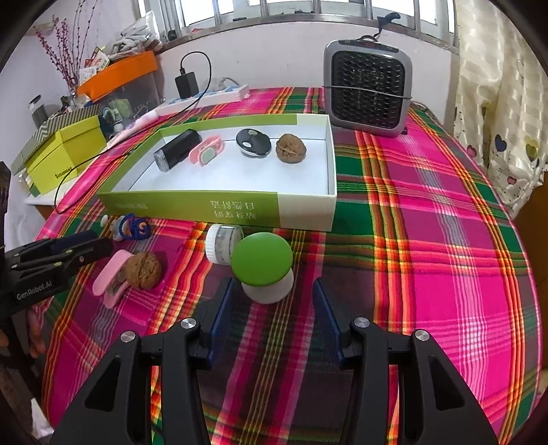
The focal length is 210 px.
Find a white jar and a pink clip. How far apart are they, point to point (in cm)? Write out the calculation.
White jar: pixel (223, 244), depth ≈ 12.6 cm
Pink clip: pixel (111, 282), depth ≈ 12.5 cm
Offset across the image ≈ 10.0 cm
Depth offset = 12.6 − 12.5 = 0.1 cm
Straight-line distance = √(offset across the image² + depth offset²) = √(10.0² + 0.1²) = 10.0 cm
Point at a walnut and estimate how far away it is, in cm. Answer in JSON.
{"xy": [290, 148], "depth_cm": 19.5}
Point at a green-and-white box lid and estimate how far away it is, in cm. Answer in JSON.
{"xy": [219, 205], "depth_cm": 15.0}
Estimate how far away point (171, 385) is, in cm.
4.4
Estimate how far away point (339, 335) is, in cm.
7.1
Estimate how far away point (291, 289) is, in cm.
12.9
